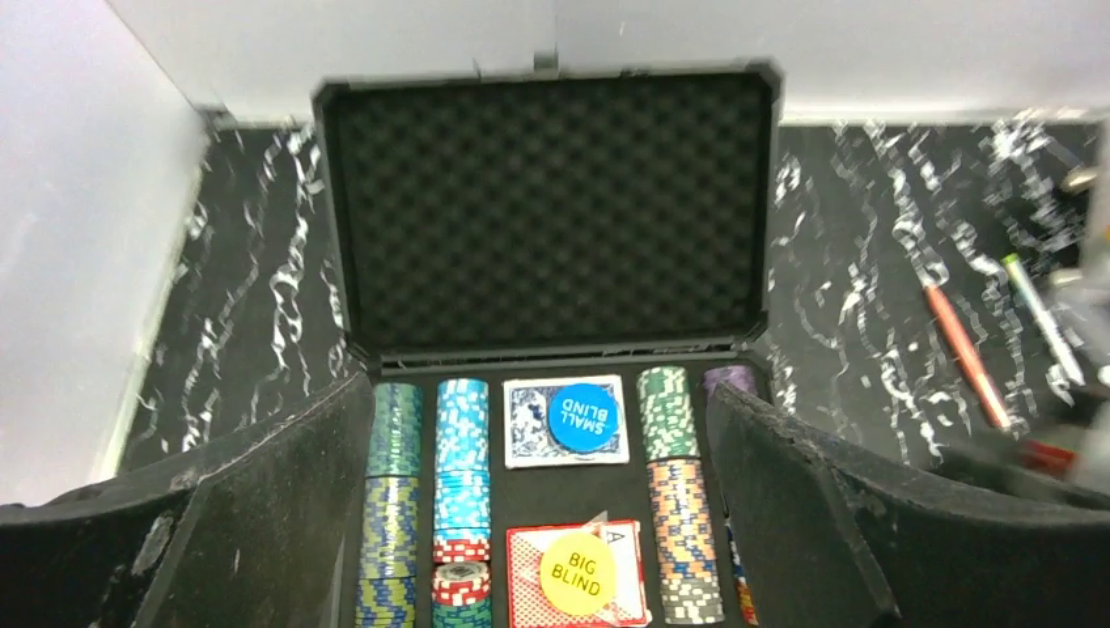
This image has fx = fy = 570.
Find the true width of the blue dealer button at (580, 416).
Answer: Best guess: 0.051 m.
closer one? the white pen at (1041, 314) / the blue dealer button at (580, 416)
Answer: Should be the blue dealer button.
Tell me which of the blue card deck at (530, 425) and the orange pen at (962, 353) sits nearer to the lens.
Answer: The blue card deck.
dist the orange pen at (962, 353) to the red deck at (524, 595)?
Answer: Roughly 0.428 m.
